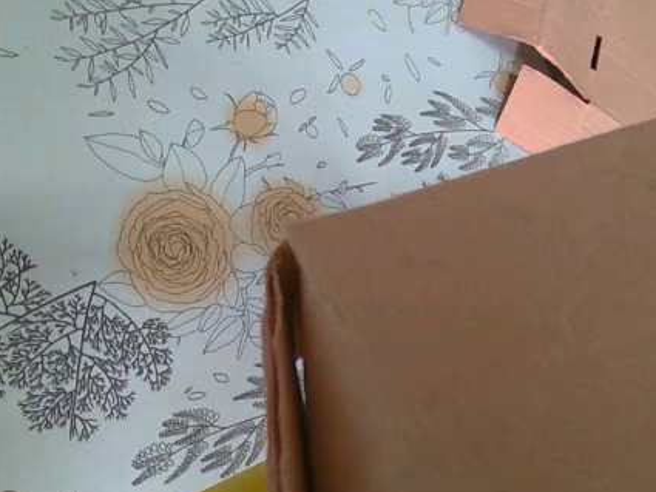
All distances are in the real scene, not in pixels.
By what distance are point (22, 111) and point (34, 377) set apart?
80mm

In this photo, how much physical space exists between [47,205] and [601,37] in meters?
0.278

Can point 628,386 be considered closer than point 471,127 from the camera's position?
Yes

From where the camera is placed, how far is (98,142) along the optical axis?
19.2 centimetres

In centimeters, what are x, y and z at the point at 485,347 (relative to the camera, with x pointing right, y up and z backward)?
(2.1, -1.4, -8.0)

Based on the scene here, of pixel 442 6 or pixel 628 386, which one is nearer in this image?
pixel 628 386

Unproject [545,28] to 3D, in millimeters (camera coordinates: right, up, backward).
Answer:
(100, 100, -280)

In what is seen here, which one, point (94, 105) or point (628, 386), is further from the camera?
point (94, 105)

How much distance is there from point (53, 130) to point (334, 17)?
4.71 inches

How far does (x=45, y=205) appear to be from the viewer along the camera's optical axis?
0.595 ft

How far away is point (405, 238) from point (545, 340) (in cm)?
2.5

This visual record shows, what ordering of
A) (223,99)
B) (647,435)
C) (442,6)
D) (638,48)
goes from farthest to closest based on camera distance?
(638,48), (442,6), (223,99), (647,435)

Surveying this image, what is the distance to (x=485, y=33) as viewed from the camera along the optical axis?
0.950 feet

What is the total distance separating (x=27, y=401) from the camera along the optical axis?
17.2 centimetres

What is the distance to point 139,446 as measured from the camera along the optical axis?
187mm

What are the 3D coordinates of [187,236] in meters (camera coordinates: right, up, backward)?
(-0.048, 0.003, -0.203)

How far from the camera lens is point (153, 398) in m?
0.191

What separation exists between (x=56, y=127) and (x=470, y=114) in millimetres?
177

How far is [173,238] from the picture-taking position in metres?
0.201

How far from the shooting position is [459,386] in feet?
0.247

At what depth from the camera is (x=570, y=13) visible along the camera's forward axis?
29.4 cm

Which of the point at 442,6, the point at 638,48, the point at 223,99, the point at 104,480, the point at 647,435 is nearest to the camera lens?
the point at 647,435

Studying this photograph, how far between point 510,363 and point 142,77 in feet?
0.546
